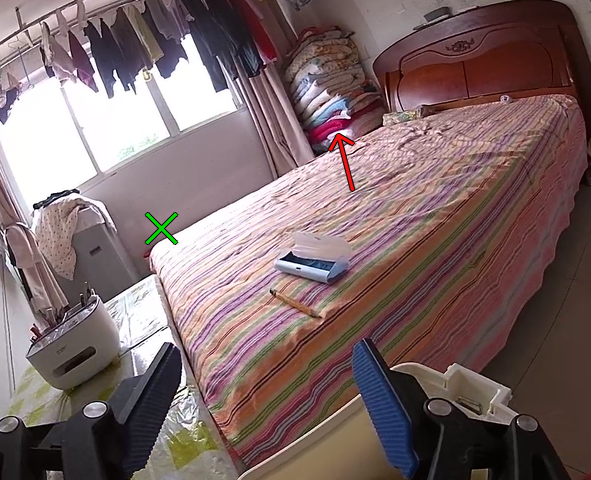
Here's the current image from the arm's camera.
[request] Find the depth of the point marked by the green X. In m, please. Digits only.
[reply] 2.69
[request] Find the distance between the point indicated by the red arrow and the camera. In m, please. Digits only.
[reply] 2.63
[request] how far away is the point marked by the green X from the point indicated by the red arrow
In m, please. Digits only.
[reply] 1.73
